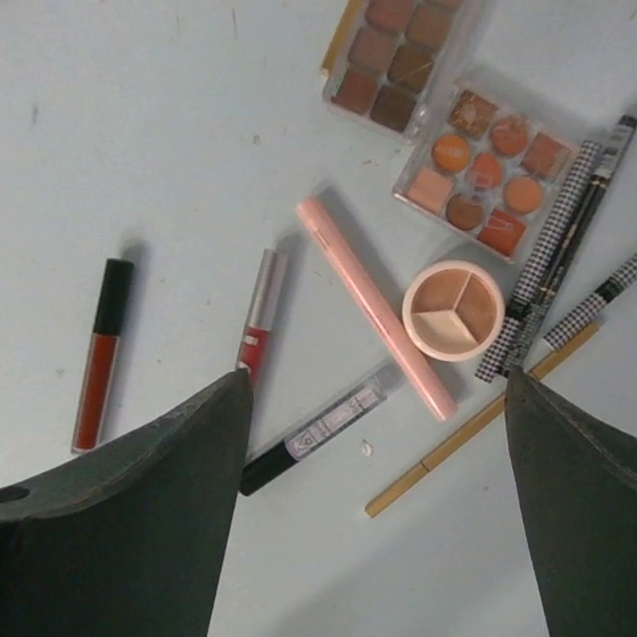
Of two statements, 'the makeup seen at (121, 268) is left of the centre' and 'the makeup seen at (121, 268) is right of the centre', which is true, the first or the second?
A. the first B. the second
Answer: A.
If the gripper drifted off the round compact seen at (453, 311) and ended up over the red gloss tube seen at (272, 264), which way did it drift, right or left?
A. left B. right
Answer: A.
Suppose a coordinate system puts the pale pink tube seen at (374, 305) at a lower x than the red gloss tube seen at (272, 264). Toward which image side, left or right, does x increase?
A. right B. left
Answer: B.
